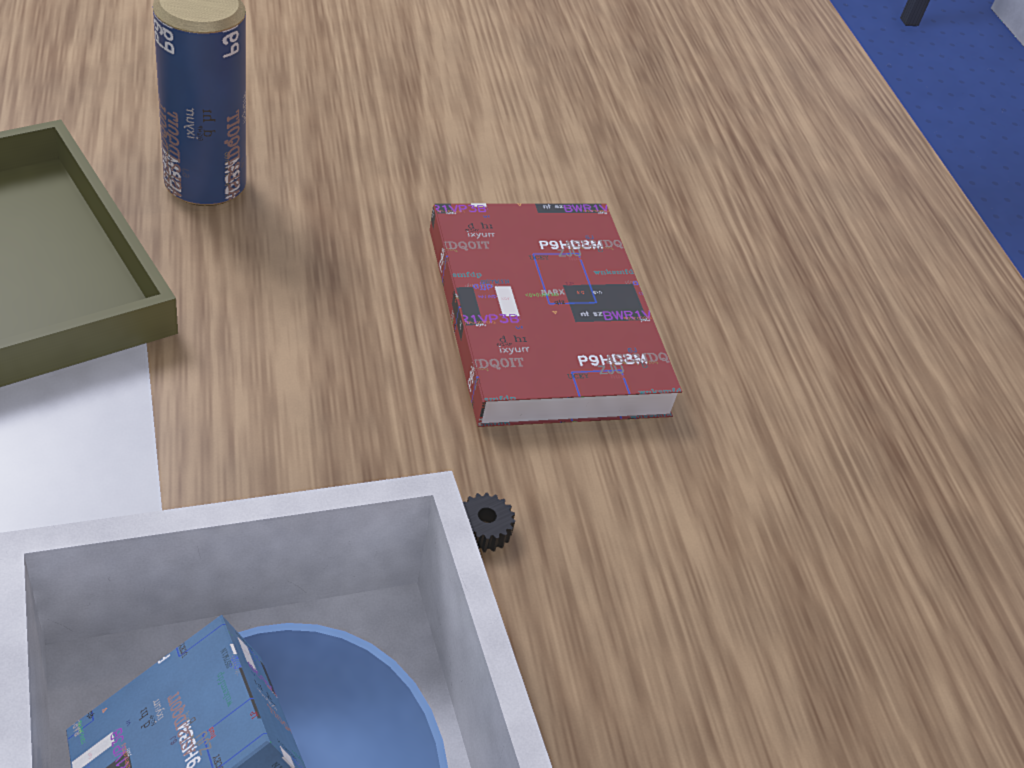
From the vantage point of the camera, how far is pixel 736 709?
577mm

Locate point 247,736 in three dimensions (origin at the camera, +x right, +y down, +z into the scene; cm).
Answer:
(-9.0, 12.0, 40.0)

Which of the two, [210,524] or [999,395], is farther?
[999,395]

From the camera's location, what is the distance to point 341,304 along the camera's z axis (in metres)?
0.729

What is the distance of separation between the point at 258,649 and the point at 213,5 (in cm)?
39.6

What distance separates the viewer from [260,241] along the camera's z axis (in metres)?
0.757

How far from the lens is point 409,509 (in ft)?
1.787

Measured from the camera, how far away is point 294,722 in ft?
1.596

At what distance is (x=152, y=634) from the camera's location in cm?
55.0

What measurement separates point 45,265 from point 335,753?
1.245 ft

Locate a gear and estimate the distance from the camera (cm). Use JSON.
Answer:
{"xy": [495, 520], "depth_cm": 61.8}

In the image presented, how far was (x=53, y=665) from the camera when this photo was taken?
53.2 cm

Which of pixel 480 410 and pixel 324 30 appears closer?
pixel 480 410

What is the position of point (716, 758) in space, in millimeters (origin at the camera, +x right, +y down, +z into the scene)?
(97, 177, 558)

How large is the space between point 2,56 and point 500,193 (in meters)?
0.374

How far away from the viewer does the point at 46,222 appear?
0.731 meters

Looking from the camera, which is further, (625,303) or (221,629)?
(625,303)

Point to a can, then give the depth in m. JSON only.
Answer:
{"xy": [202, 98], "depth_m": 0.709}

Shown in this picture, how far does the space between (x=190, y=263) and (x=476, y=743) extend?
36.7cm
